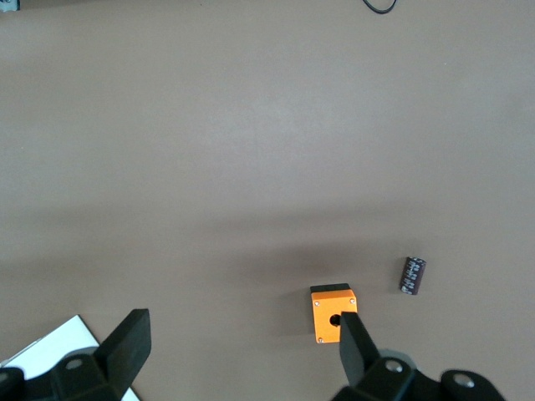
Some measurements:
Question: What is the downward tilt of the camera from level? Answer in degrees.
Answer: 82

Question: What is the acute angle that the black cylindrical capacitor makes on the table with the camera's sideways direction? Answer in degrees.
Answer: 78

